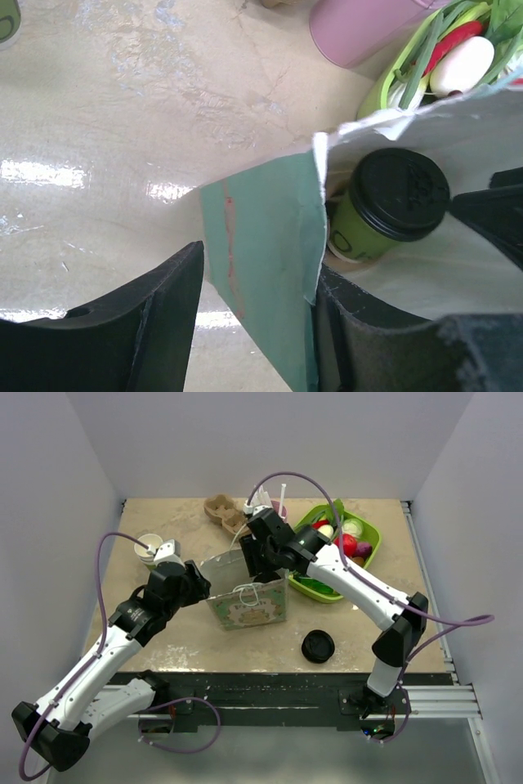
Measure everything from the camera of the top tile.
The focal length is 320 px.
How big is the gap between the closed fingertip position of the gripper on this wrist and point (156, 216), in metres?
0.208

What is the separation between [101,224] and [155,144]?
96 mm

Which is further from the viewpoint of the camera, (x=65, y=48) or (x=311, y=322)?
(x=65, y=48)

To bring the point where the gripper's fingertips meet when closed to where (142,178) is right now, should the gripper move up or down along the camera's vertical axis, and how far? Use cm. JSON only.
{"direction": "up", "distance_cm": 4.5}

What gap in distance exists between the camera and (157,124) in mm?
335

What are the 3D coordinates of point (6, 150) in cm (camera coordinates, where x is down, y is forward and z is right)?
(-4.3, 28.0, -23.2)

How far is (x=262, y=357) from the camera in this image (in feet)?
1.185

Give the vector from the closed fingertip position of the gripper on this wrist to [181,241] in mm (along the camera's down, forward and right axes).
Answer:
(21, 186, -82)

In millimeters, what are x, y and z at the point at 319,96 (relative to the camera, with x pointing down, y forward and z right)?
(-136, 424, 71)

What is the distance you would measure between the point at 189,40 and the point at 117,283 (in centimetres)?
27.3

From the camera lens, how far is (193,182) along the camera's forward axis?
1.134ft

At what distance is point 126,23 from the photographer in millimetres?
332

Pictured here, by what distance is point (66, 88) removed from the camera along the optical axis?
303 mm

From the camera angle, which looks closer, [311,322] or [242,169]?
[311,322]

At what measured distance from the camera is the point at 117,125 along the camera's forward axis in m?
0.319

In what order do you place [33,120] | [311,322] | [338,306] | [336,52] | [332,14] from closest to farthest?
[338,306] < [311,322] < [33,120] < [332,14] < [336,52]

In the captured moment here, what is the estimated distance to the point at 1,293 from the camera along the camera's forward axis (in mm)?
270

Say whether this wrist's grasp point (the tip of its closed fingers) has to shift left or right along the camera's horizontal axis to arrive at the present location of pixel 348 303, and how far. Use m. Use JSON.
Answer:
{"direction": "right", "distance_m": 0.029}

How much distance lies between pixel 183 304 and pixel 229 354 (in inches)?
10.64

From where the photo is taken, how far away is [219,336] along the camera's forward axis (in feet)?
1.123

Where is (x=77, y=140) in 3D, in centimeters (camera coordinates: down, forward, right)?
(-5.6, 30.3, -18.2)

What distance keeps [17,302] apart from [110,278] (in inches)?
2.92

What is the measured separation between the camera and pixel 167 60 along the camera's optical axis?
345mm

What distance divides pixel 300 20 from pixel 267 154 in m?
0.194

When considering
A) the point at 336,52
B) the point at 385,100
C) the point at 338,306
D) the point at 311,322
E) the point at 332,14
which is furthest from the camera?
the point at 336,52

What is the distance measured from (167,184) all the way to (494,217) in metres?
0.282
